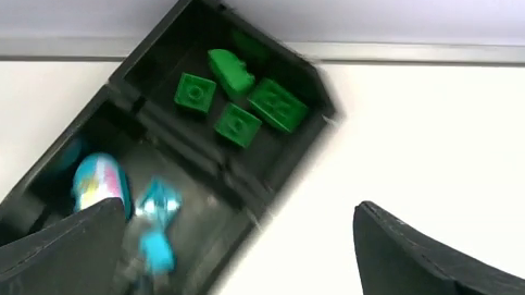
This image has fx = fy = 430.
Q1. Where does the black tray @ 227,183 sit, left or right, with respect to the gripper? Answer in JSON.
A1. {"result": "left"}

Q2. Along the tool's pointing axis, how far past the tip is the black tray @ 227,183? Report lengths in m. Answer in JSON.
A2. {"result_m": 0.126}

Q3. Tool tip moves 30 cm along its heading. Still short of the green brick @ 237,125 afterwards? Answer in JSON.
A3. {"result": false}

